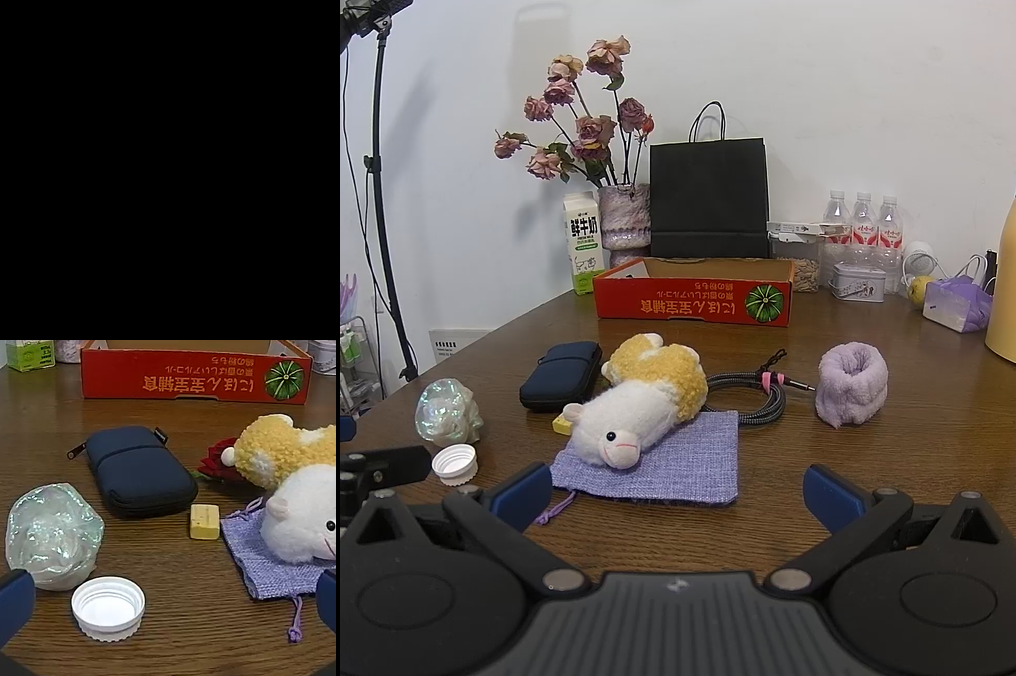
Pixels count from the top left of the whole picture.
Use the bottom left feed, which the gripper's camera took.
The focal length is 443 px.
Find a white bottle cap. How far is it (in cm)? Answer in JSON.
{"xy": [107, 608], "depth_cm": 23.5}
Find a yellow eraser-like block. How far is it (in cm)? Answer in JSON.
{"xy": [205, 523], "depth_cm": 32.3}
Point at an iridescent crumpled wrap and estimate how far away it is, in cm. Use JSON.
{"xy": [53, 534], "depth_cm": 24.1}
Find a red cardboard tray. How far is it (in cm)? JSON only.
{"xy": [196, 378], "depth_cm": 60.6}
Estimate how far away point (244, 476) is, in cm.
35.5
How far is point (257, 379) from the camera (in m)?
0.611
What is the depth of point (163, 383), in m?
0.609
